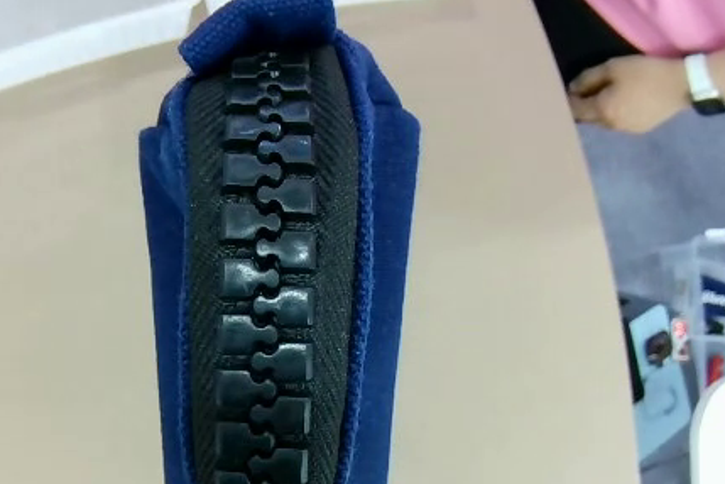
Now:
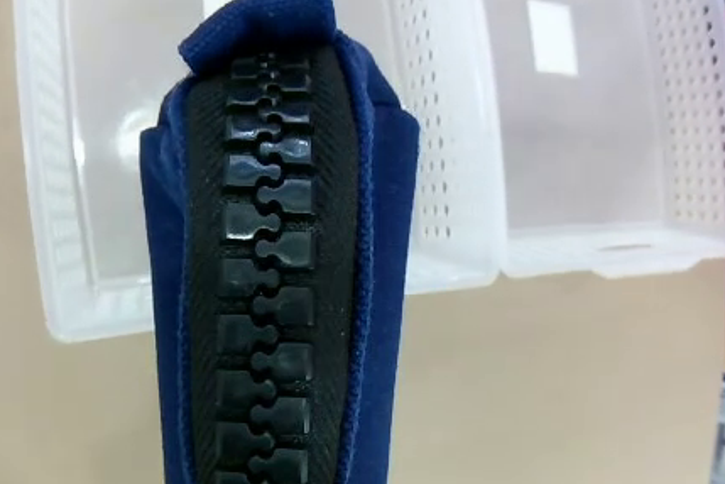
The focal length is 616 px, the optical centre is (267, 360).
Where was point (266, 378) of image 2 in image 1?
moved
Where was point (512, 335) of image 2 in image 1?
hidden
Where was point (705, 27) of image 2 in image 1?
out of view
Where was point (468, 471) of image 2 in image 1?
hidden
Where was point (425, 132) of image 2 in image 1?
out of view
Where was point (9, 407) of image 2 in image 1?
out of view
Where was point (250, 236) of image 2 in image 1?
moved
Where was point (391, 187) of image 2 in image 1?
on the gripper
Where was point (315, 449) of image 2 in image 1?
on the gripper
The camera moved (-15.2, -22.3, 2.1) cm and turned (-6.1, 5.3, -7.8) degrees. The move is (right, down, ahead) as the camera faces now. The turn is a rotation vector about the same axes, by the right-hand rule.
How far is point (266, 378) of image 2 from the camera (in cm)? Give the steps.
Match in image 1: it moved, so can't triangulate
Depth: about 8.0 cm
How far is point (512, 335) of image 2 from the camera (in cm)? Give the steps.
Match in image 1: hidden, so can't triangulate
Depth: about 37.9 cm
